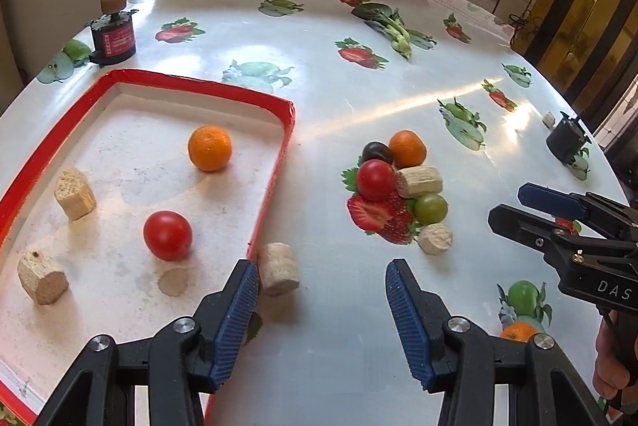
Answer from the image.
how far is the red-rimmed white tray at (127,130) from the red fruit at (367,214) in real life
22.7 cm
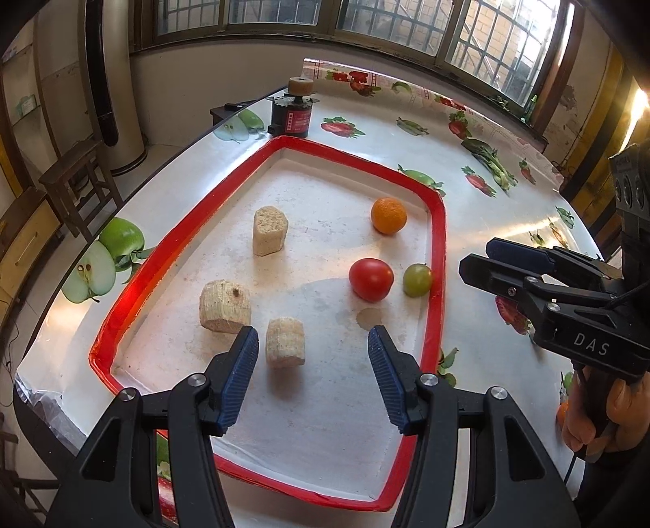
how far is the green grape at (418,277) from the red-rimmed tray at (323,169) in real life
17.4 cm
